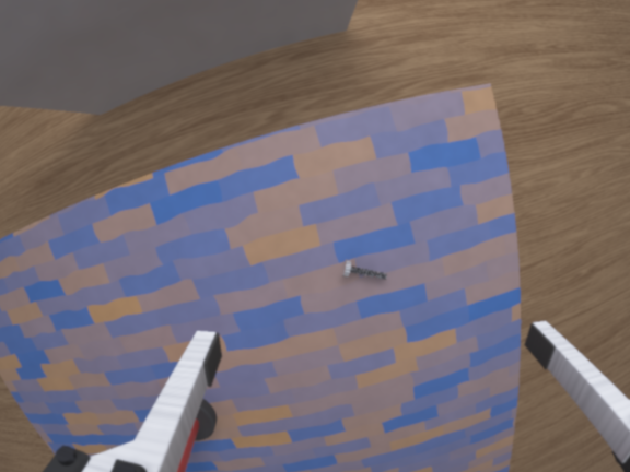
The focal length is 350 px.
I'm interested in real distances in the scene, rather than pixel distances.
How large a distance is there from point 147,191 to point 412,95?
98.6 centimetres

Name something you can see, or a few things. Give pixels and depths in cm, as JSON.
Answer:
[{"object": "bolt", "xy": [361, 271], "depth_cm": 38.9}]

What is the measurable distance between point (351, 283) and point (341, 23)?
0.895 metres

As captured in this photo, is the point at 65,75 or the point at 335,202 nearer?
the point at 335,202

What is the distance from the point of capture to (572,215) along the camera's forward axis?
121.3cm

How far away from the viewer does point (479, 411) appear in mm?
470

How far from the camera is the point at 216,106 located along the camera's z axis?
1.079 meters

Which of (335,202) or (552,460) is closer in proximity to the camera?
(335,202)

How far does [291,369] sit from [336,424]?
12.2 centimetres

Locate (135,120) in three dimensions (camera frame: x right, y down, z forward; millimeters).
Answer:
(-634, -406, 1076)

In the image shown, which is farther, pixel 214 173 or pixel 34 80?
pixel 34 80

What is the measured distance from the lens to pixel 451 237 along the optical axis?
1.299 feet

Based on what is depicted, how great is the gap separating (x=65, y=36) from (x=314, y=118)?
2.597 ft

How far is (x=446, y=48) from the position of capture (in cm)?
104.7

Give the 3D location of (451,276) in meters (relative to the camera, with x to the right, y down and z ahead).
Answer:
(0.168, 0.051, 0.409)

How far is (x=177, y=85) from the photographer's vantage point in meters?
1.055

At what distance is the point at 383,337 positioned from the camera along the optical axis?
0.426 m

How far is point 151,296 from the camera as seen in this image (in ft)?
1.323
